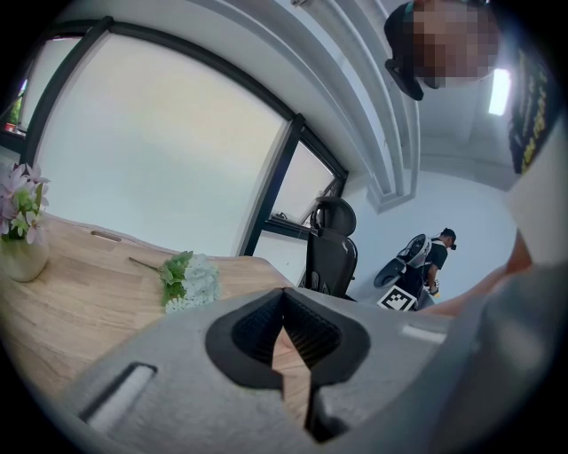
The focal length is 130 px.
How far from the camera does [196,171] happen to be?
67.3cm

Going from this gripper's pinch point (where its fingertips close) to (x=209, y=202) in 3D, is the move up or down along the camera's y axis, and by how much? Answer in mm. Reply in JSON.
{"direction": "up", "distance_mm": 194}

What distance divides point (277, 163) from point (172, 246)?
2.890 feet

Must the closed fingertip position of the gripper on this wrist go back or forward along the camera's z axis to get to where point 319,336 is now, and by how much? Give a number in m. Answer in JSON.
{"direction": "back", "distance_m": 0.044}

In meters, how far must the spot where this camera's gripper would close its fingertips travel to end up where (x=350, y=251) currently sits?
0.384

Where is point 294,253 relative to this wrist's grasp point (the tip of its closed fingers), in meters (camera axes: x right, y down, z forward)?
(0.105, 0.240, 1.262)

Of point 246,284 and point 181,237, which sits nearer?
point 246,284

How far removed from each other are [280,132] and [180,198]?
839 mm

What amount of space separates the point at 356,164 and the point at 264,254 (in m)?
1.296

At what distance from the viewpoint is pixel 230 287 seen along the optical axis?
1.183ft

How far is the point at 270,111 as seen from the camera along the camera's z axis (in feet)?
2.665

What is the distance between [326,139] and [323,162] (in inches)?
10.29

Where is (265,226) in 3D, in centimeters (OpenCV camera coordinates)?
(-13.2, 1.2, 100.3)

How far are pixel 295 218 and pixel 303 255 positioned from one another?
0.434 metres

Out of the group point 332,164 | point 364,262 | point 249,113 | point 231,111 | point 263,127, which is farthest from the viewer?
point 364,262

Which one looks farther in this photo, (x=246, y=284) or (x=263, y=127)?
(x=263, y=127)

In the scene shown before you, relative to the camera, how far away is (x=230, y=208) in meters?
0.874

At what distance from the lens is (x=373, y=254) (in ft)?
6.349

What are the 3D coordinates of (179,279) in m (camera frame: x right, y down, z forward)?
(-0.209, 0.111, 0.220)

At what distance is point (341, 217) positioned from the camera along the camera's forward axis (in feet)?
1.821

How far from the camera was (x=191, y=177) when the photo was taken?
665 millimetres

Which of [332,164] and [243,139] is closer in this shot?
[243,139]

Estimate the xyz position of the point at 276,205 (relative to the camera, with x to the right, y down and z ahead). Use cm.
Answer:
(-6.4, -18.4, 123.2)

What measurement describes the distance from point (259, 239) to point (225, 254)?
0.923 ft

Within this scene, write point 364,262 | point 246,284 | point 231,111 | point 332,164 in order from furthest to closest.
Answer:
point 364,262 > point 332,164 > point 231,111 > point 246,284

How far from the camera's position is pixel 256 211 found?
92.5cm

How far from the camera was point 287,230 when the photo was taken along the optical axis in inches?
45.46
